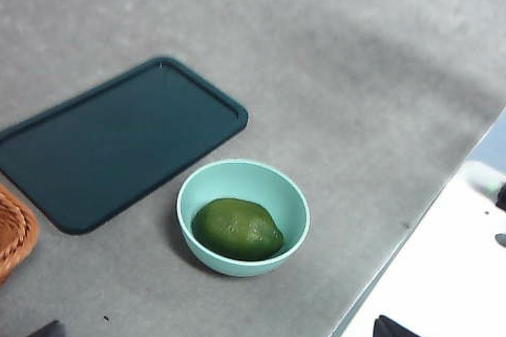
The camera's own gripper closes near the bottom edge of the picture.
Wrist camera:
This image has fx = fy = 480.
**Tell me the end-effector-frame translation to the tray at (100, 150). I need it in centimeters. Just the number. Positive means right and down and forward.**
(-13.4, 4.4, 41.1)

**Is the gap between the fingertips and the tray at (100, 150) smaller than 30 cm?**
Nope.

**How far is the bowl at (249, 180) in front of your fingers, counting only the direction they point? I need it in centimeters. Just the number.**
35.2

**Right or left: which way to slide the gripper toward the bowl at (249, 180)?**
right

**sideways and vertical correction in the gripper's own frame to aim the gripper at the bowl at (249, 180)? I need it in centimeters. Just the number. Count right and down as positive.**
(2.7, 6.1)

